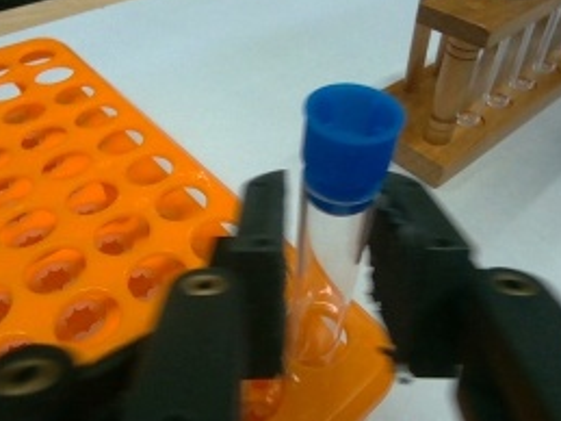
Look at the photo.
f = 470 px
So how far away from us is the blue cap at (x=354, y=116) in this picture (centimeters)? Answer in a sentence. The camera is 7.8 cm from the blue cap at (x=354, y=116).
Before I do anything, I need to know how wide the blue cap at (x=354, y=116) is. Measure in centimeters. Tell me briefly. Roughly 1.4 cm.
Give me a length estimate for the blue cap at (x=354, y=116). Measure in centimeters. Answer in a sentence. That's around 2.1 cm.
